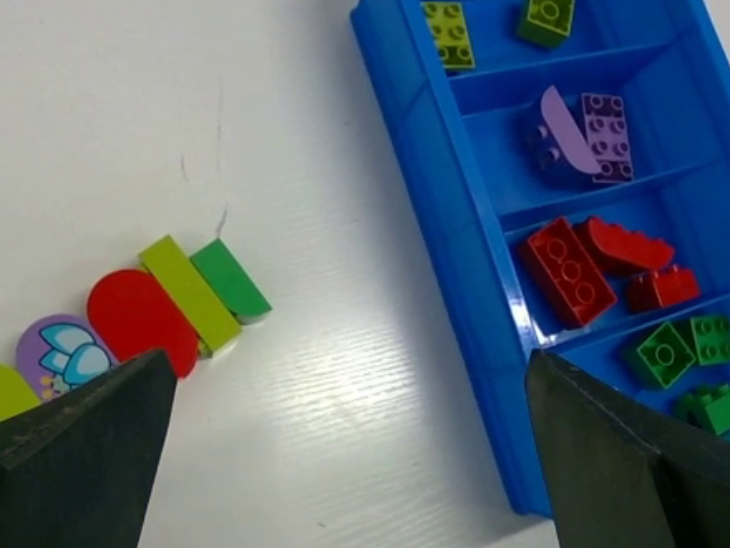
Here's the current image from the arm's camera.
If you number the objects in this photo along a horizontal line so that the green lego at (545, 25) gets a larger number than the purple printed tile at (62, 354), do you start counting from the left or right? Left.
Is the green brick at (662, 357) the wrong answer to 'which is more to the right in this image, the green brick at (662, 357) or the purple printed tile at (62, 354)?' No.
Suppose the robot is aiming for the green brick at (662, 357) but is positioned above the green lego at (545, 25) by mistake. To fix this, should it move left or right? Right.
